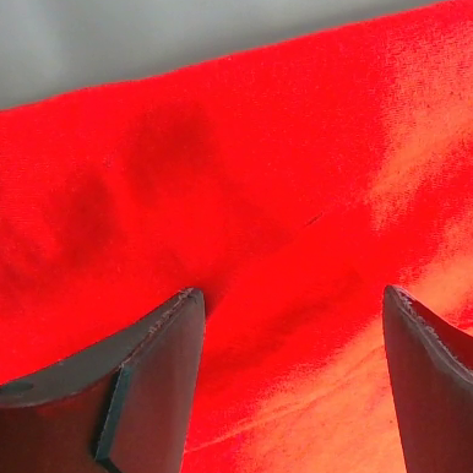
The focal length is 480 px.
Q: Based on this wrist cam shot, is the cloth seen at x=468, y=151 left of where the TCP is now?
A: no
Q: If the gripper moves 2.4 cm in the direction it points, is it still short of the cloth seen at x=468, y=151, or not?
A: yes
